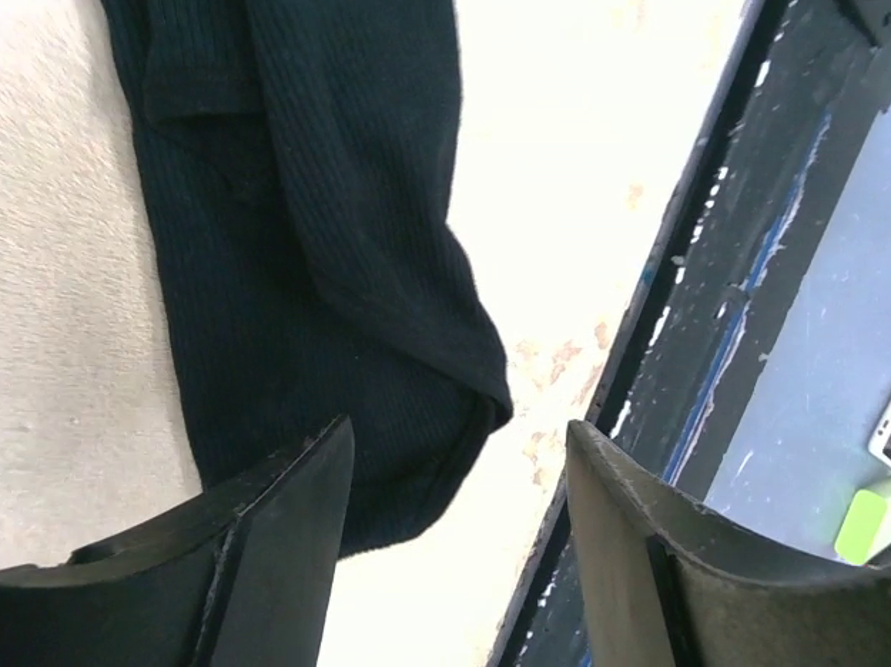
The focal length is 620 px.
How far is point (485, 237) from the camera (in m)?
0.197
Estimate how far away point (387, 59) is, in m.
0.136
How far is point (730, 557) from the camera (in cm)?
6.9
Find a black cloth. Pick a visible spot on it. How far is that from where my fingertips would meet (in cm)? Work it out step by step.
Where the fingertips would meet: pixel (458, 429), depth ≈ 14.8 cm
Black cloth: pixel (290, 79), depth ≈ 12.2 cm
Ahead = object depth − fingertip depth = 12.2 − 14.8 = -2.6 cm
Right of the fingertips ≈ -3.2 cm
Down from the fingertips ≈ -7.4 cm
Distance = √(ahead² + right² + down²) = √((-2.6)² + (-3.2)² + (-7.4)²) = 8.5 cm
